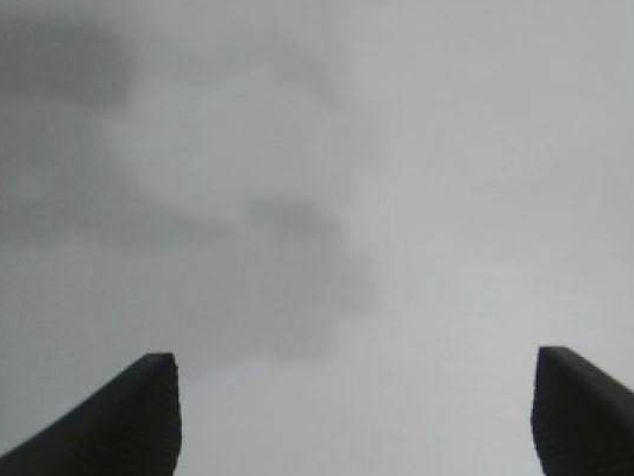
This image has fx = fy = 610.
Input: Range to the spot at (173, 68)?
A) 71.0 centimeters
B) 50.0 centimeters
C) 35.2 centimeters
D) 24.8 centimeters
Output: D) 24.8 centimeters
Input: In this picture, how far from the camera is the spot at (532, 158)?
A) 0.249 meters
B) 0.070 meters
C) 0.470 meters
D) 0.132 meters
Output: A) 0.249 meters
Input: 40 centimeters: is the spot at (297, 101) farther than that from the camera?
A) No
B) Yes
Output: A) No
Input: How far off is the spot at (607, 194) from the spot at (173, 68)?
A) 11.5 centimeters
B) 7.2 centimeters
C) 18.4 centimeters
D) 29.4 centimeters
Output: C) 18.4 centimeters
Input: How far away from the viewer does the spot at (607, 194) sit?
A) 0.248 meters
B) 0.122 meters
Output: A) 0.248 meters
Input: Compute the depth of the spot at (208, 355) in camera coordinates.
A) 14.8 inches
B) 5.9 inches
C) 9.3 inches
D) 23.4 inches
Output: C) 9.3 inches
